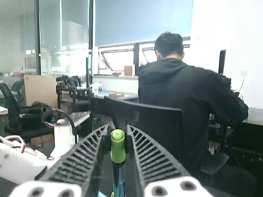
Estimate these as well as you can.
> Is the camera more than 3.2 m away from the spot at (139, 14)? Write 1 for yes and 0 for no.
0
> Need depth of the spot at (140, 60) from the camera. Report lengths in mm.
The spot at (140, 60) sits 2517 mm from the camera.
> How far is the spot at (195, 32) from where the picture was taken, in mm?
In camera coordinates, the spot at (195, 32) has a depth of 2038 mm.
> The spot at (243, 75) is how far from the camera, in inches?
The spot at (243, 75) is at a depth of 69.1 in.
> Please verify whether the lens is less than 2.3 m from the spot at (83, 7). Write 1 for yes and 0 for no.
0
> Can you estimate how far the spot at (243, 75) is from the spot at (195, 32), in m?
The distance of the spot at (195, 32) from the spot at (243, 75) is about 0.673 m.
